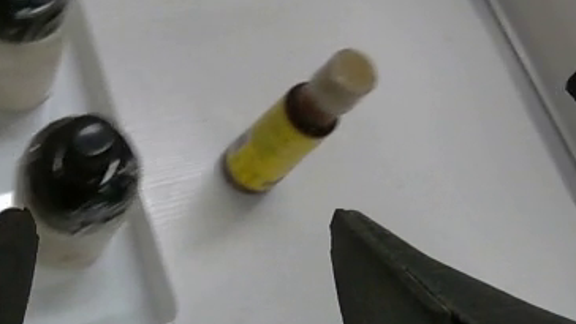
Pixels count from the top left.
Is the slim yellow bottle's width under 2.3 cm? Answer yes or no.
no
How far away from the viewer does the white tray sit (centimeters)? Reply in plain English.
The scene depth at the white tray is 38.8 cm.
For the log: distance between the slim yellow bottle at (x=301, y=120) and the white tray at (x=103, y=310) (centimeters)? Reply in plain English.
The segment joining the slim yellow bottle at (x=301, y=120) and the white tray at (x=103, y=310) has a length of 17.0 cm.
